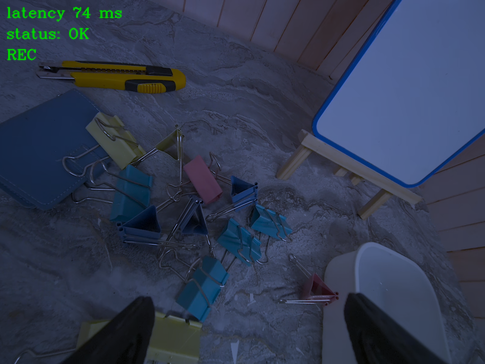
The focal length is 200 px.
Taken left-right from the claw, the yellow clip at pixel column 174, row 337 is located 6.6 cm to the left.
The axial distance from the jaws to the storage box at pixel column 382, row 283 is 17.1 cm.
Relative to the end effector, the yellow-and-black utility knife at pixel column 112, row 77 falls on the left.
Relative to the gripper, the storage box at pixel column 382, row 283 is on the right.
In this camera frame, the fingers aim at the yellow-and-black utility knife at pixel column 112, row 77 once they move up.
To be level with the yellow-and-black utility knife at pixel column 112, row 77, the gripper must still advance 20.5 cm.
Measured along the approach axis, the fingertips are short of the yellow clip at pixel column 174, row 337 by 4.2 cm.
